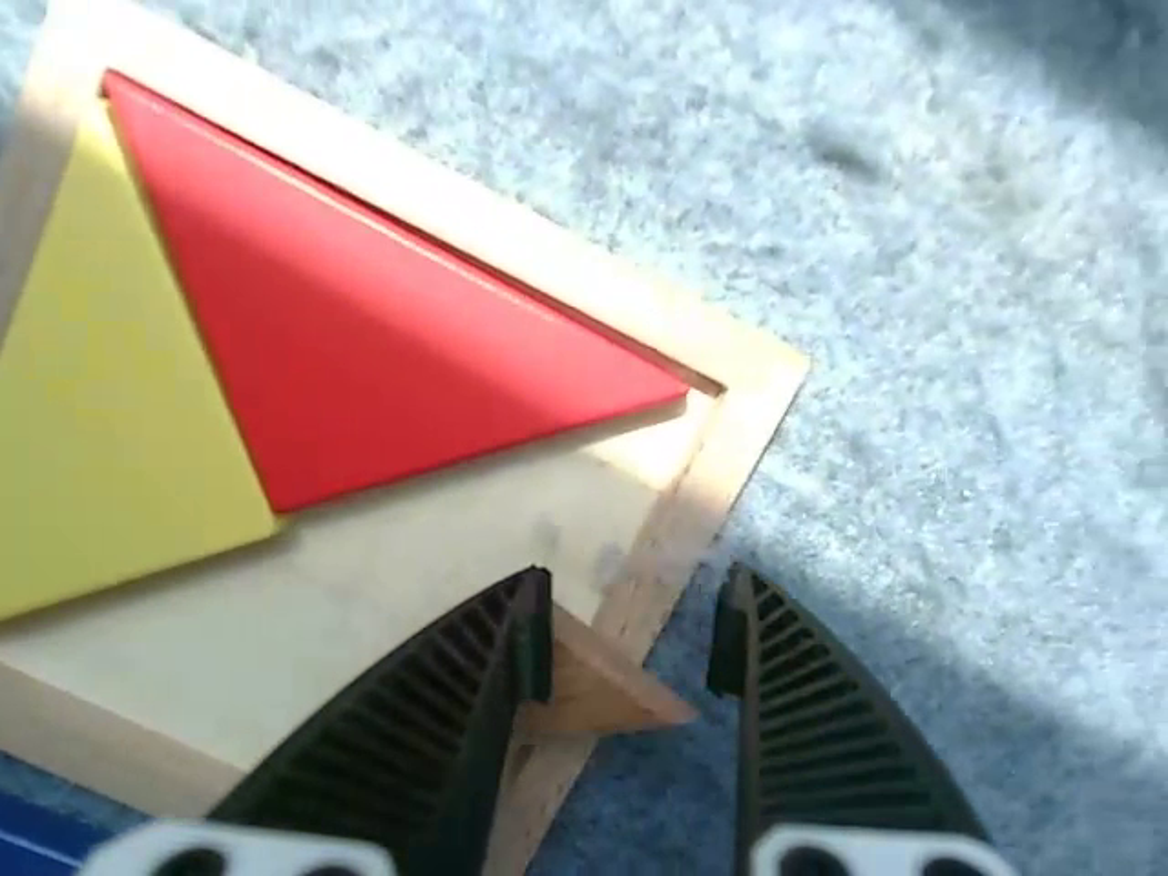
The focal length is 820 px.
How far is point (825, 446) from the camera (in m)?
0.138
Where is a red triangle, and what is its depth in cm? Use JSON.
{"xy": [378, 360], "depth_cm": 12.6}
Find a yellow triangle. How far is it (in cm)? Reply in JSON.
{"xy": [128, 479], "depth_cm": 13.0}
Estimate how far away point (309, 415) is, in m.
0.127
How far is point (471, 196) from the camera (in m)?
0.123
